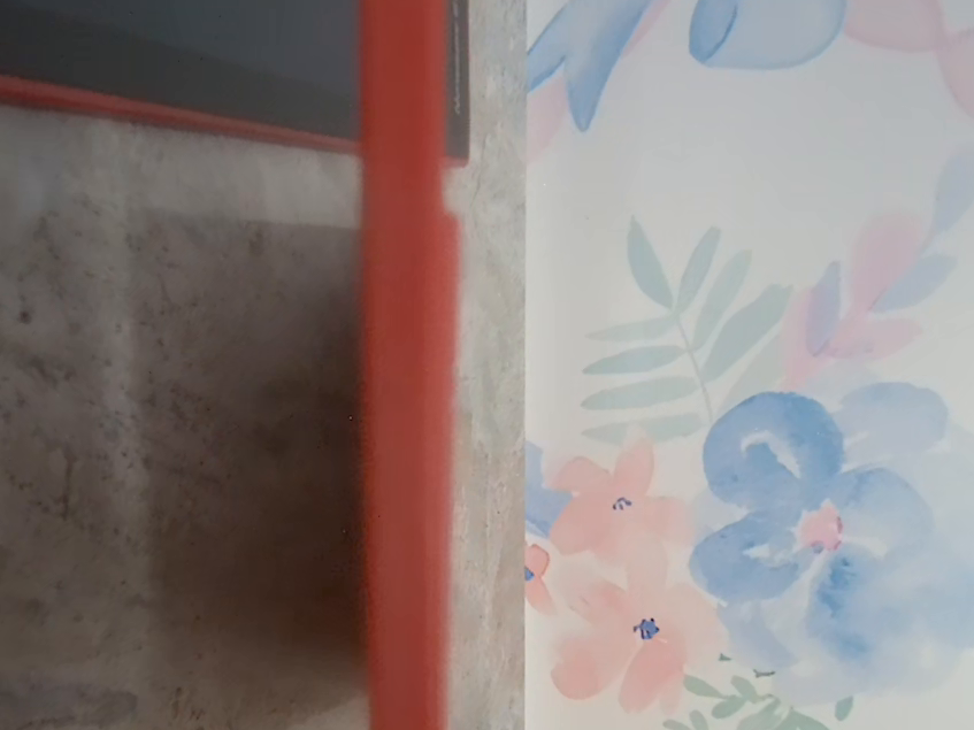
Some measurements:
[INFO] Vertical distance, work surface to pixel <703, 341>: 7.3 centimetres
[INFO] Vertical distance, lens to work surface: 10.3 centimetres
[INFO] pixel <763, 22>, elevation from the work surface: 9.1 centimetres
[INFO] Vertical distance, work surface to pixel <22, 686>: 0.0 centimetres
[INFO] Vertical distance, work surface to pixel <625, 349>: 3.7 centimetres
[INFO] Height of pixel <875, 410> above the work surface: 14.7 centimetres
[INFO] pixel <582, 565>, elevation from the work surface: 1.8 centimetres
